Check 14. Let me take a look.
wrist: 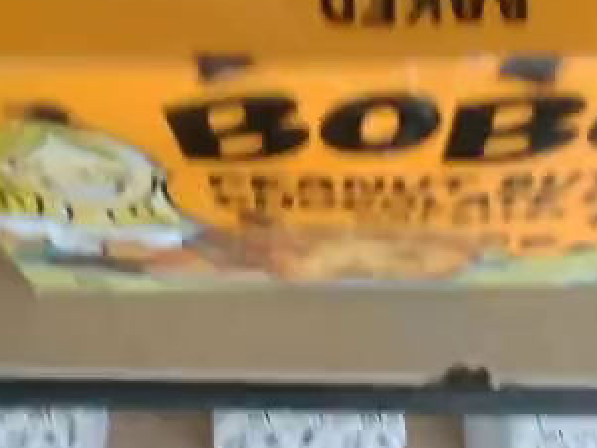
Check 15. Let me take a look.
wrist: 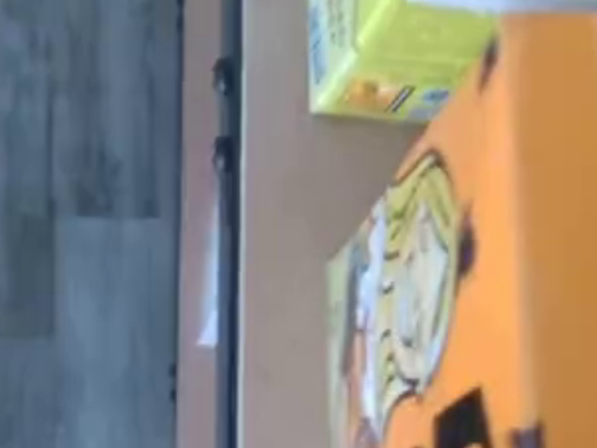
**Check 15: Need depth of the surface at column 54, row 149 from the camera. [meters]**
about 1.007 m

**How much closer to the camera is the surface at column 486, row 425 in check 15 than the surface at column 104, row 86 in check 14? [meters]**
0.034 m

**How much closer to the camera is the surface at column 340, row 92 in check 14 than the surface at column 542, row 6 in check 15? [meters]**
0.044 m

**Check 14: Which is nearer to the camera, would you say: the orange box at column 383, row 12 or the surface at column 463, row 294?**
the orange box at column 383, row 12

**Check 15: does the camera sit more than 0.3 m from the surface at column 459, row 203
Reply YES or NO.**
NO

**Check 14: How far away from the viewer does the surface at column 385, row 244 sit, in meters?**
about 0.252 m

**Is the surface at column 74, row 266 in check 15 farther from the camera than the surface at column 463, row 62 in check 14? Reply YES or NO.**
YES

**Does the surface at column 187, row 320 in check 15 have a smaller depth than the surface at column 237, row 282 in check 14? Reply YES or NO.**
NO

